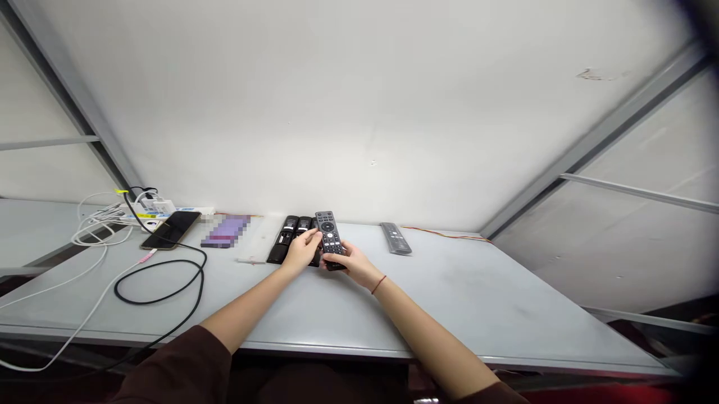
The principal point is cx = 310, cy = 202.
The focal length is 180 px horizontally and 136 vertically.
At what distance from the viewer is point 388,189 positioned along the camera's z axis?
24.23 inches

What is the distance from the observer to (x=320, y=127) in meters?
0.588

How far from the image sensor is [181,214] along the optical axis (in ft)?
1.899

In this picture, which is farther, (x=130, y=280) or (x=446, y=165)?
(x=446, y=165)

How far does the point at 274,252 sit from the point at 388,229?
35.2 cm

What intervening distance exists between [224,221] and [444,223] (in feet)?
2.396

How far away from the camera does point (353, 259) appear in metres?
0.341

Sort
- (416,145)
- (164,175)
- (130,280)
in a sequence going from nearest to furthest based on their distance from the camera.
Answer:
(130,280), (164,175), (416,145)

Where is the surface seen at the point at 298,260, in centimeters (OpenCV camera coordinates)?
(-2.3, 14.7, 34.0)

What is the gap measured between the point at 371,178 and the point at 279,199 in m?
0.328

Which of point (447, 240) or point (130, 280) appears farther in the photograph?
point (447, 240)

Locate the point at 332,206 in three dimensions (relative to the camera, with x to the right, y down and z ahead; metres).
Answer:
(0.077, 0.018, 0.611)

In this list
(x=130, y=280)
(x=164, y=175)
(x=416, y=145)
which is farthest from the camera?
(x=416, y=145)

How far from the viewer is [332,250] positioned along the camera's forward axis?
0.379 m

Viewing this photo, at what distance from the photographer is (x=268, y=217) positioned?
1.932 ft

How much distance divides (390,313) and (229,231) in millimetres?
447

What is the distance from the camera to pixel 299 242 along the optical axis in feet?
1.220

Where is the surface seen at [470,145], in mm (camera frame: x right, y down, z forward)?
(571, -272, 637)

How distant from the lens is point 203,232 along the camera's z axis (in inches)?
18.69

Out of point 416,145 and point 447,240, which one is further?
point 416,145

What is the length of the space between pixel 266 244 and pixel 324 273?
17.1cm

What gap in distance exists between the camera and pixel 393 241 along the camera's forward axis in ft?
1.647

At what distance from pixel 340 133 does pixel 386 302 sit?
0.604 meters
